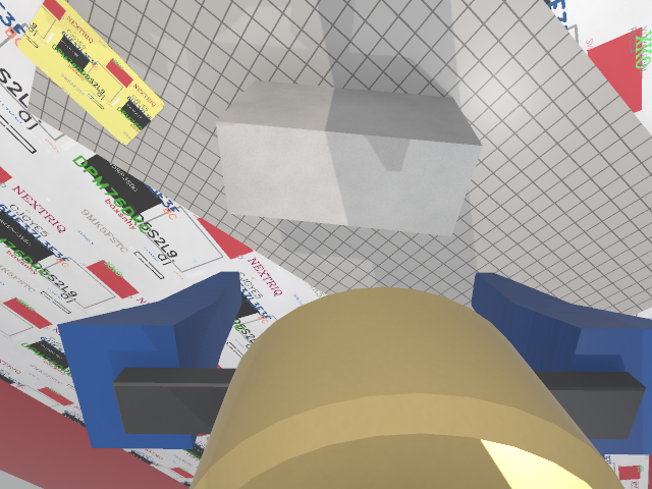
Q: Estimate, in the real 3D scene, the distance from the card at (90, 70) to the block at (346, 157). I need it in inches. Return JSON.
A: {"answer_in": 7.8}
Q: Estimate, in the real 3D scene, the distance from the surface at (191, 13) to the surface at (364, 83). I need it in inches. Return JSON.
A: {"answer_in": 4.5}
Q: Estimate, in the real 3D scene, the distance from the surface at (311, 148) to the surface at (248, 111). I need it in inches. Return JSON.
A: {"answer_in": 1.7}
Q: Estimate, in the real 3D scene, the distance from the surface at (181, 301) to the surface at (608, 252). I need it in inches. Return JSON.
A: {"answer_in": 13.2}
